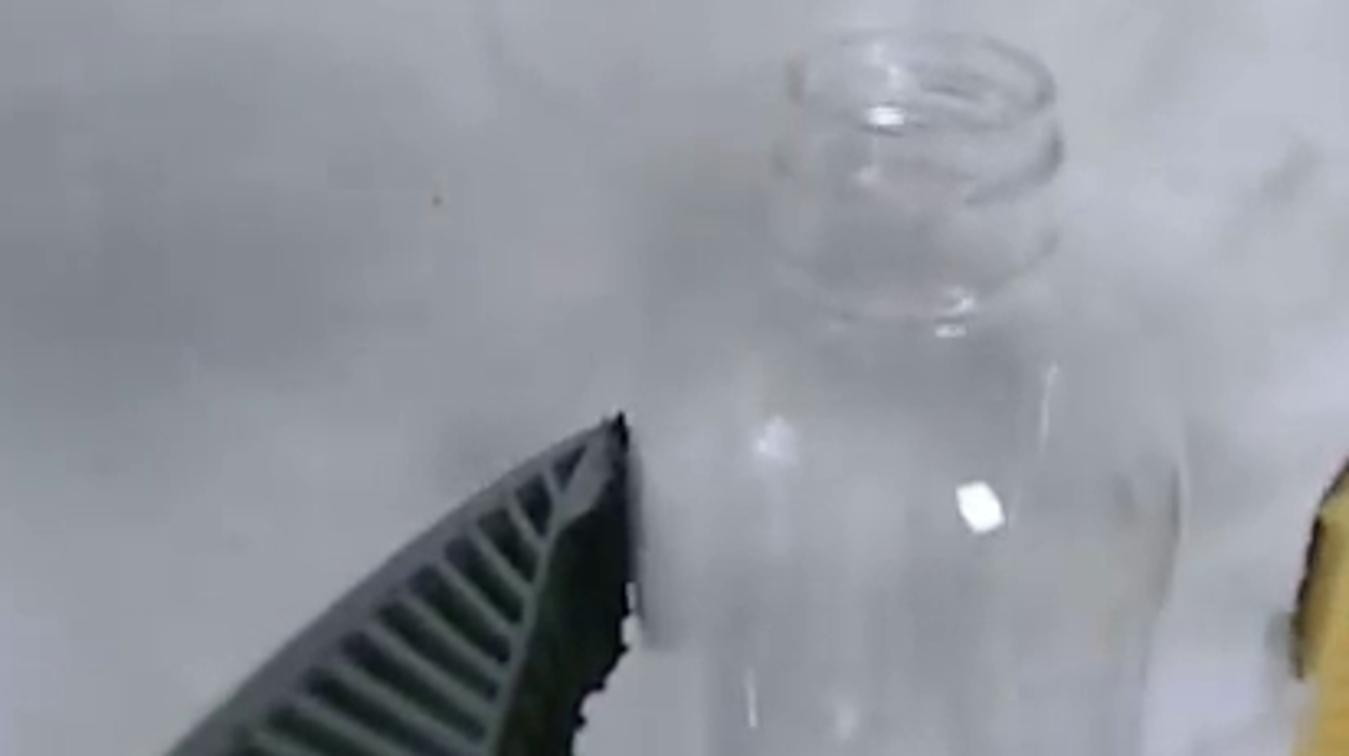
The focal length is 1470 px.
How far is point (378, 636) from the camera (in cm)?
10.0
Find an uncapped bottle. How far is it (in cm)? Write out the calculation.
Position in the image: (908, 279)
Endpoints: (649, 530), (1177, 530)
Size in the image = 1177 - 649 = 528 px
Actual size ≈ 5.0 cm
Depth = focal length × actual size / size in the image = 1470 × 5.0 / 528 = 13.9 cm
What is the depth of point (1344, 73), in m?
0.123
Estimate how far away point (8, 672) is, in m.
0.153
